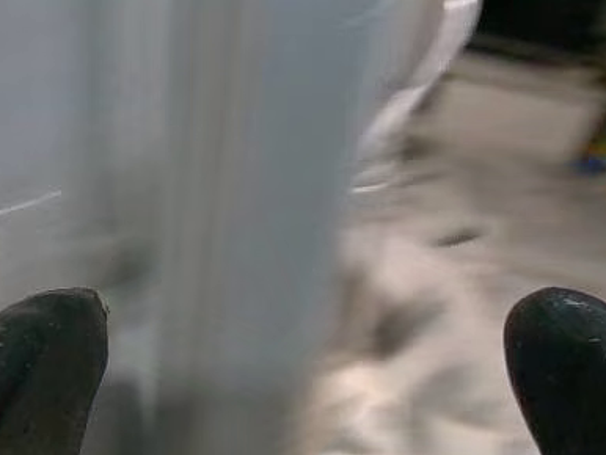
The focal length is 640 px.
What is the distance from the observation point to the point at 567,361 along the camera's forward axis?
8.7 centimetres

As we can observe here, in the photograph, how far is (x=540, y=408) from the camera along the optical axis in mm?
93

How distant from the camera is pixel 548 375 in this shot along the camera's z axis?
0.09 m

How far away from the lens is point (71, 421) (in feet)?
0.28

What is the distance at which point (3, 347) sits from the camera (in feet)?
0.23

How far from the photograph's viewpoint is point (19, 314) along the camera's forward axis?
0.264ft

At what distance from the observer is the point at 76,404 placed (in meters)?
0.09

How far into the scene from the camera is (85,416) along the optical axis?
9.5cm
